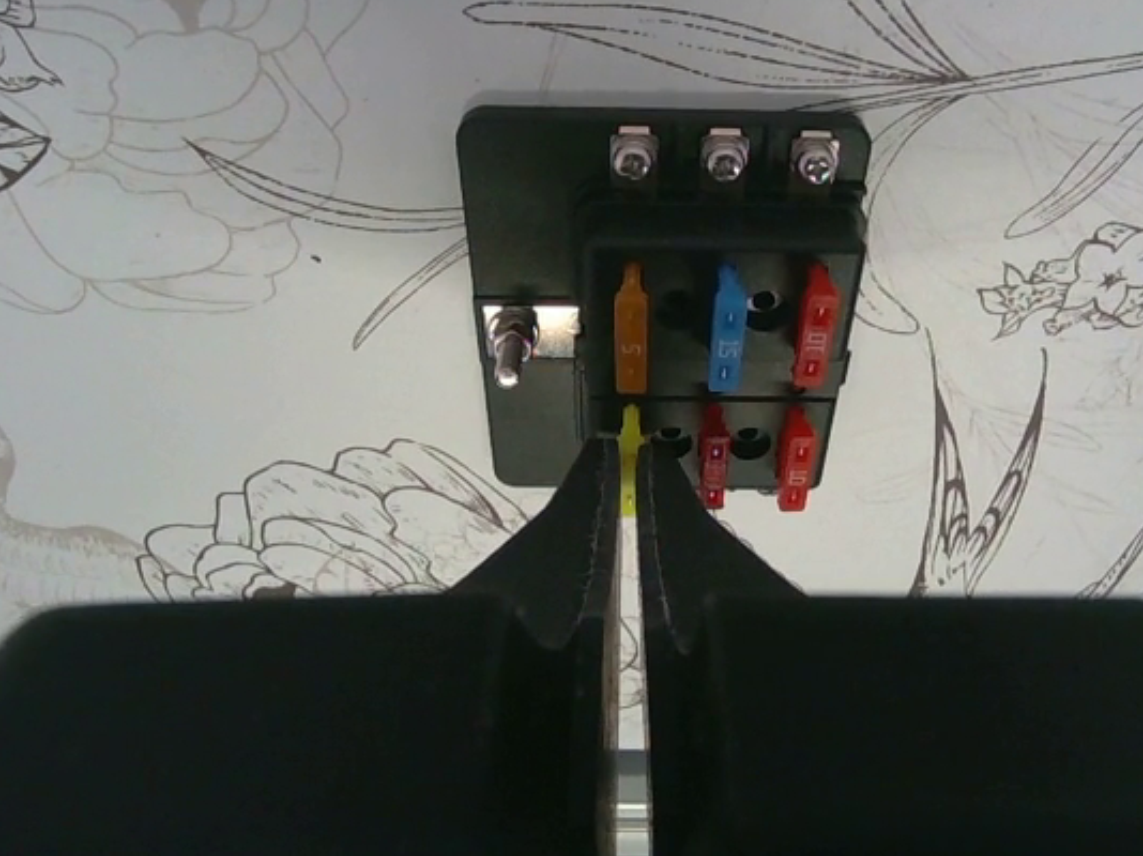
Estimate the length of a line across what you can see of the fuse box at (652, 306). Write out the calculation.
Real size ≈ 7.0 cm
Opposite edges: (473, 301), (851, 313)
Size in pixels = √((851 − 473)² + (313 − 301)²) = 378 px
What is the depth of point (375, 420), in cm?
18.4
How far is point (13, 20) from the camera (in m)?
0.134
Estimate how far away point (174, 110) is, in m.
0.143
